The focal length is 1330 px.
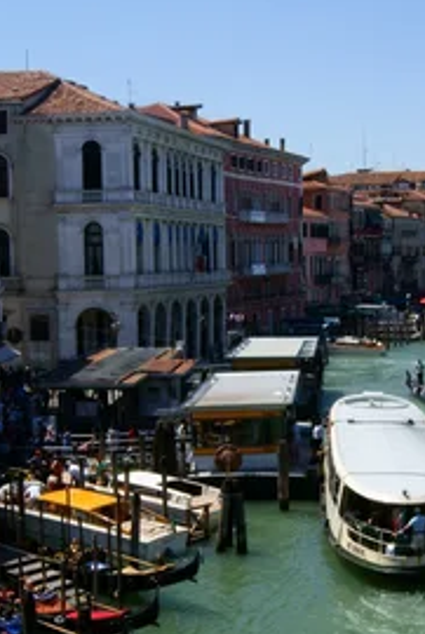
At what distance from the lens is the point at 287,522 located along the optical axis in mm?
24071

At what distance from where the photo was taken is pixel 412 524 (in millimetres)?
19496

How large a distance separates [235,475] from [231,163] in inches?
1176

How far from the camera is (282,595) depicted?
63.5 ft

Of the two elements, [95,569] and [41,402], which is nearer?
[95,569]

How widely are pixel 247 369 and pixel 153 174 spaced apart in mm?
8923

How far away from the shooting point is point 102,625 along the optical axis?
1601 centimetres

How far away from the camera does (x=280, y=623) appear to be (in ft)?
58.9

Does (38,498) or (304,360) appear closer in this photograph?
(38,498)

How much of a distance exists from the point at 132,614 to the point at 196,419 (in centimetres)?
958

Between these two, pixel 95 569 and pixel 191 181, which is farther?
pixel 191 181

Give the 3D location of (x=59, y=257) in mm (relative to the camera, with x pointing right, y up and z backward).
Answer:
(-4279, 1659, -38167)

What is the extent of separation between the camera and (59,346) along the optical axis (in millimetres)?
38325

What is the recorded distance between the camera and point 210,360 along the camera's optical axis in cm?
4334

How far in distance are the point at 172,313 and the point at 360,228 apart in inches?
1500

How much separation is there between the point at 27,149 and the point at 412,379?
17.1 meters

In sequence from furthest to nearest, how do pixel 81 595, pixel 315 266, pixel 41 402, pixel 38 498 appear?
pixel 315 266
pixel 41 402
pixel 38 498
pixel 81 595

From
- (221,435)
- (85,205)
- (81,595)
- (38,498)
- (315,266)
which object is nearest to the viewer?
(81,595)

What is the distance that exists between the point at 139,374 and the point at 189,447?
116 inches

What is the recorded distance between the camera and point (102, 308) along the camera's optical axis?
125ft

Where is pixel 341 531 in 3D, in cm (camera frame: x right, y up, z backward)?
(204, -340, -2090)

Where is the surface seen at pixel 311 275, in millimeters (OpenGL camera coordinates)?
(5103, 2114, -69274)

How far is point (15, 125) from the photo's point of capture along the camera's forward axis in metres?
37.9
